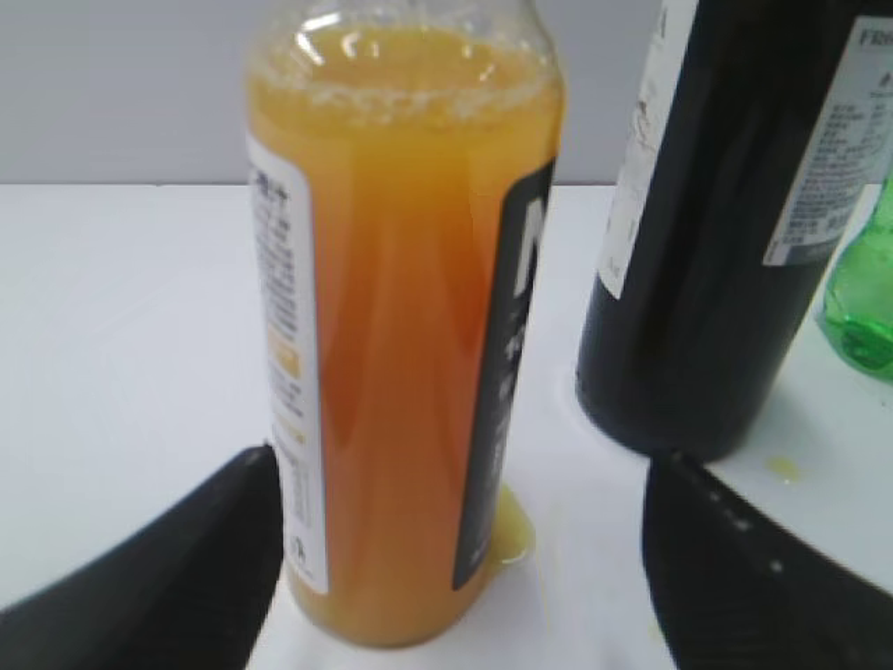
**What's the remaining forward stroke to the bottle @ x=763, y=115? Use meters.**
0.056 meters

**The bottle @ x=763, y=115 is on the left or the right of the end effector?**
right

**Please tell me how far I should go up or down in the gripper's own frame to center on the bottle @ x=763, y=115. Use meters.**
0.061 meters up

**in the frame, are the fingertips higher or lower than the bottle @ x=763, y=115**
lower

